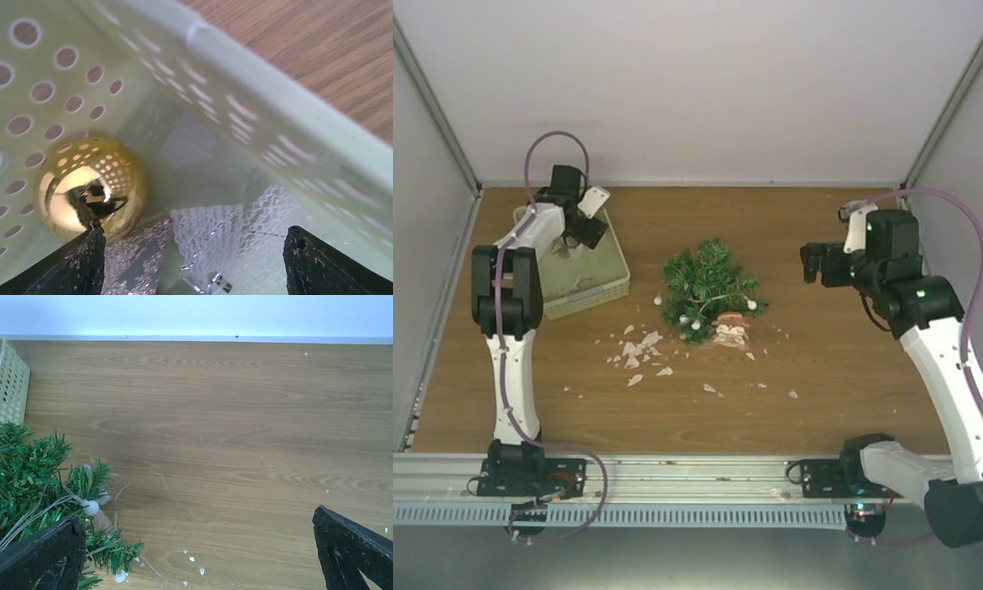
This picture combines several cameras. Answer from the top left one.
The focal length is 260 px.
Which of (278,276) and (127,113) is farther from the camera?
(127,113)

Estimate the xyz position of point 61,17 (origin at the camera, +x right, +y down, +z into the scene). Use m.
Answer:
(-0.041, -0.039, 0.076)

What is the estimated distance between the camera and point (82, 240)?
0.080m

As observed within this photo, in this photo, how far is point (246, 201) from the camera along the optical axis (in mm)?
124

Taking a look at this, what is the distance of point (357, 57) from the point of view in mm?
119

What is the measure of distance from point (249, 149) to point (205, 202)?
0.114 feet

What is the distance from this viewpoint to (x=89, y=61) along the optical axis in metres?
0.095

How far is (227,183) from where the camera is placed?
0.126 meters

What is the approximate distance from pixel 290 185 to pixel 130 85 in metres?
0.091

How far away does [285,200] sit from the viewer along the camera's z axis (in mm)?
119

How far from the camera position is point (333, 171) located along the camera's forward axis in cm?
5.3

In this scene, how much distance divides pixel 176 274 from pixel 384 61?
0.141 metres

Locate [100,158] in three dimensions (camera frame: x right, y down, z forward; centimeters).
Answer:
(-4.0, 0.4, 10.6)

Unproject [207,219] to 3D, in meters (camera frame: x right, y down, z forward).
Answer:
(0.005, 0.035, 0.125)

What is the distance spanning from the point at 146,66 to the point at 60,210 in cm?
6.8

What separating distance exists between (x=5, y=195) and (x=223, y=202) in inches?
3.80

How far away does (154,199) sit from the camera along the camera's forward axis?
133mm

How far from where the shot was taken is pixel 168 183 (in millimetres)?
132

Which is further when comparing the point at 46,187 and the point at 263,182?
the point at 263,182

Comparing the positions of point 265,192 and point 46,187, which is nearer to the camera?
point 46,187
